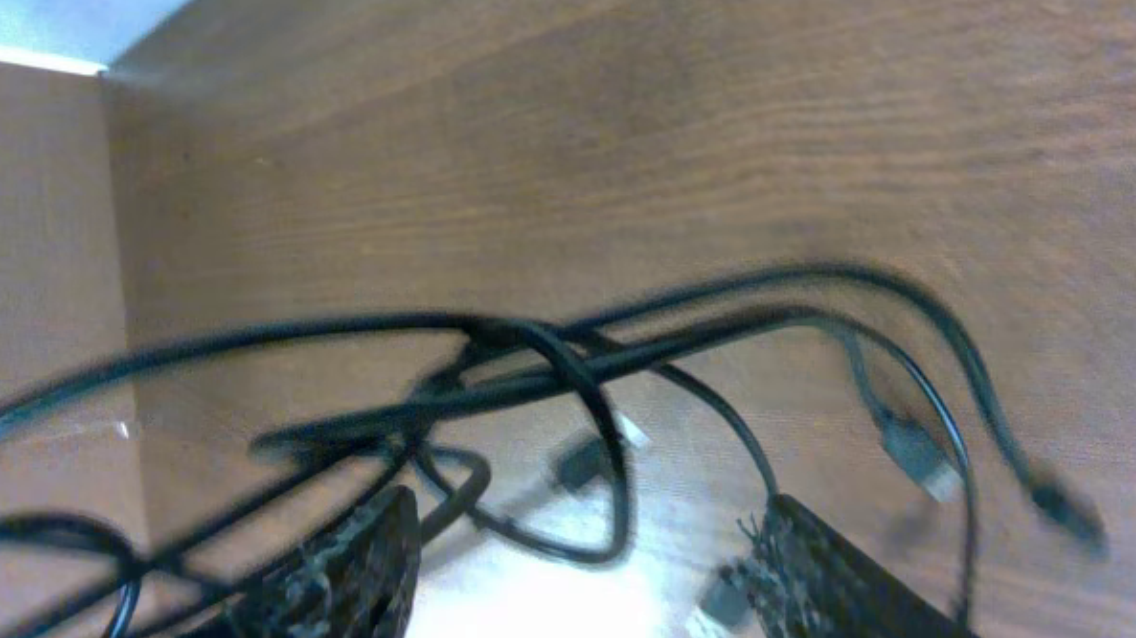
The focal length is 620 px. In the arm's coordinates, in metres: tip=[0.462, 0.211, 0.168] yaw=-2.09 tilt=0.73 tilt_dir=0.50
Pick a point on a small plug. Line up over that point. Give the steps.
Small plug: at (908, 441)
Spot straight below the gripper: (876, 361)
Error right in the picture ≈ 0.013 m
Error up in the picture ≈ -0.028 m
Picture right, in the arm's axes = (cos(yaw), sin(yaw)) = (cos(-2.09), sin(-2.09)) = (-0.496, -0.868)
Picture up, in the arm's axes = (-sin(yaw), cos(yaw)) = (0.868, -0.496)
Move = error right × picture right + error up × picture up = 0.013 × (-0.496, -0.868) + (-0.028) × (0.868, -0.496) = (-0.031, 0.003) m
Goal = tip + move = (0.462, 0.211) + (-0.031, 0.003) = (0.431, 0.214) m
Distance to move = √((-0.031)² + 0.003²) = 0.031 m
Lined up to begin with (within 0.02 m)? 0.031 ≥ 0.02, so no
